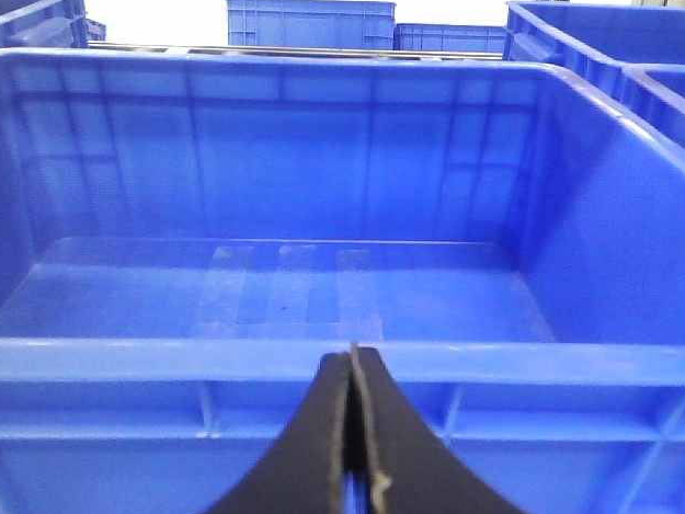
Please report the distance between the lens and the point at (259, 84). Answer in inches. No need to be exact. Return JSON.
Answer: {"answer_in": 15}
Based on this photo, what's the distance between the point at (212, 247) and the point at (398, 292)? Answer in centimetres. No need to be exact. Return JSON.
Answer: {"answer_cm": 16}
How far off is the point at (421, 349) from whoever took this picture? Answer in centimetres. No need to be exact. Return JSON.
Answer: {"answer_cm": 15}
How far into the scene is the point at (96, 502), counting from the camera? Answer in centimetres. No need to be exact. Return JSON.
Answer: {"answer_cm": 19}
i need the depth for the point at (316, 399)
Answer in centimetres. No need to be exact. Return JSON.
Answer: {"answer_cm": 9}
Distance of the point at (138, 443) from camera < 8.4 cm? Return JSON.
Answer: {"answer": false}
